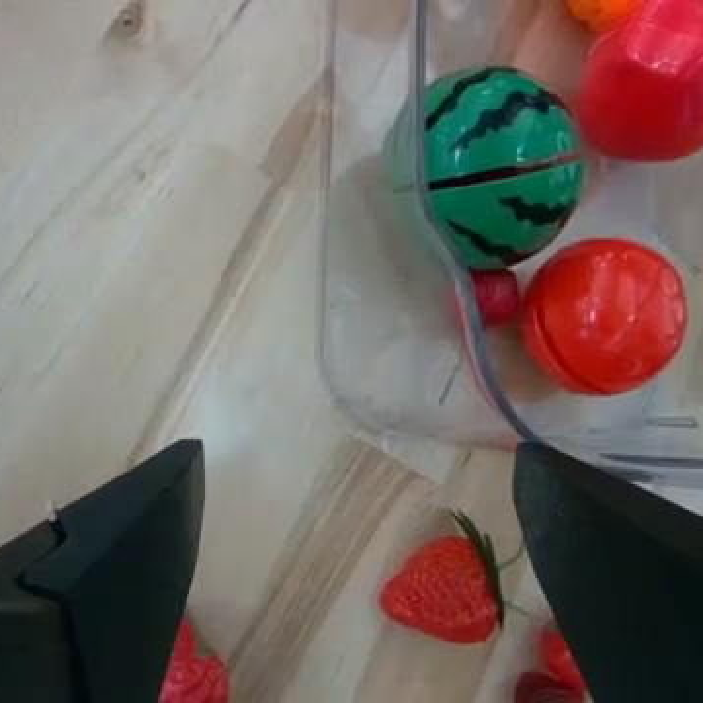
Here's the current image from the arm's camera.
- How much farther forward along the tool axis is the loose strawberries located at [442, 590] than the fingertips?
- 6.3 centimeters
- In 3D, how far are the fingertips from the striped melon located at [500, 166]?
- 11.3 centimeters
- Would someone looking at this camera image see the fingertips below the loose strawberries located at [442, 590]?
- no
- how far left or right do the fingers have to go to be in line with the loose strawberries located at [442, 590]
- 3.2 centimeters to the right
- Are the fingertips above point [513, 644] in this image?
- yes
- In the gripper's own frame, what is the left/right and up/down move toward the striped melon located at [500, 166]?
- 4.6 centimeters to the right / 4.5 centimeters up
